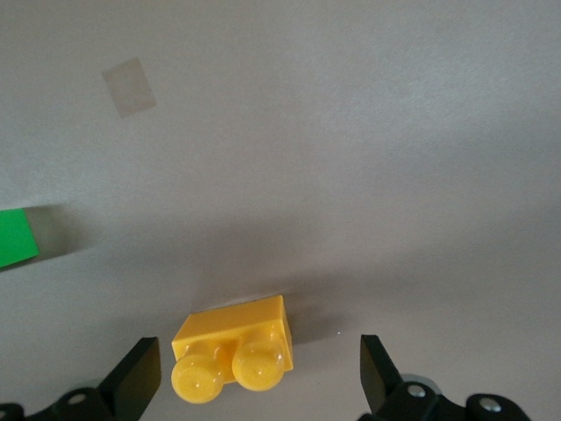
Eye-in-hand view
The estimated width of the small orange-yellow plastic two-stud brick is 6.1 cm.
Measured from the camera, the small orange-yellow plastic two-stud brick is 18.0 cm away.
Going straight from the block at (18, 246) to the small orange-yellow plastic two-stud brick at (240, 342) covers 14.4 cm.
